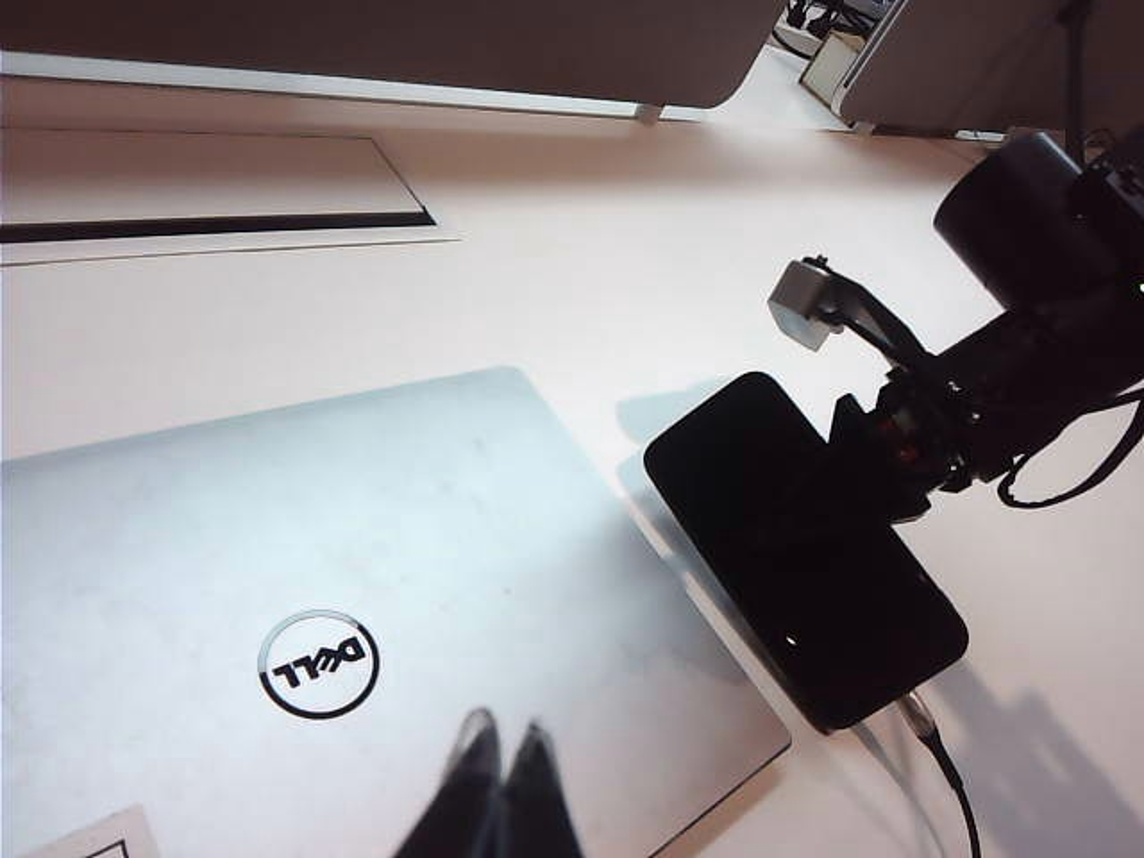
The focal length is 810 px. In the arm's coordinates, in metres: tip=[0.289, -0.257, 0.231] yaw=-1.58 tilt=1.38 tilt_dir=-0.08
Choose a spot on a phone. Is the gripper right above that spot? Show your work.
Phone: at (805, 546)
Spot straight below the gripper: below the image
Gap right in the image ≈ 0.175 m
Gap up in the image ≈ 0.212 m
Image right, in the arm's axes = (cos(yaw), sin(yaw)) = (cos(-1.58), sin(-1.58)) = (-0.009, -1.000)
Image up, in the arm's axes = (-sin(yaw), cos(yaw)) = (1.000, -0.009)
Move = gap right * image right + gap up * image up = 0.175 * (-0.009, -1.000) + 0.212 * (1.000, -0.009) = (0.210, -0.177) m
Goal = tip + move = (0.289, -0.257) + (0.210, -0.177) = (0.499, -0.434) m
Length of the move = sqrt(0.210^2 + (-0.177)^2) = 0.275 m
Lined up (within 0.02 m)? 0.275 >= 0.02, so no
